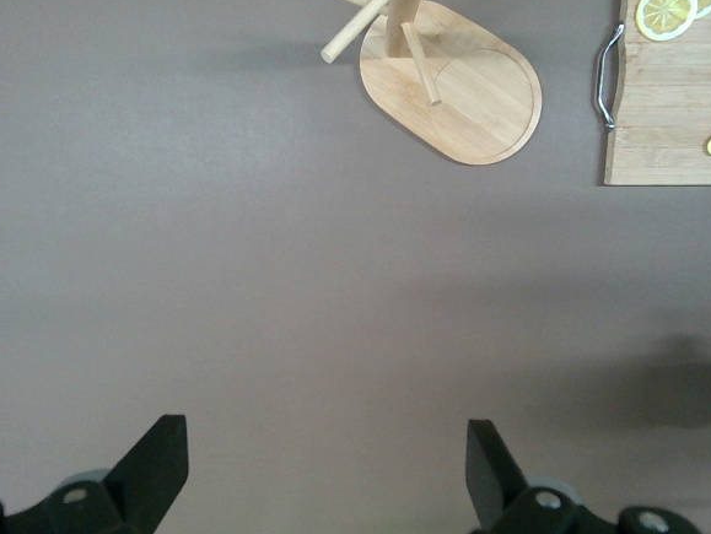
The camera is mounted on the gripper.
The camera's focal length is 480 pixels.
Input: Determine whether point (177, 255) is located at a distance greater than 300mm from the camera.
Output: Yes.
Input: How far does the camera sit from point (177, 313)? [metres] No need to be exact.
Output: Approx. 0.60m.
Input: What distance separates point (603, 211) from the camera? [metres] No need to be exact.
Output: Approx. 0.57m.
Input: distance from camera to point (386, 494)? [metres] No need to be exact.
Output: Approx. 0.65m.
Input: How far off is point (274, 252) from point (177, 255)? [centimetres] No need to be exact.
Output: Approx. 12cm.
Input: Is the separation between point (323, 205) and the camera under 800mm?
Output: Yes.
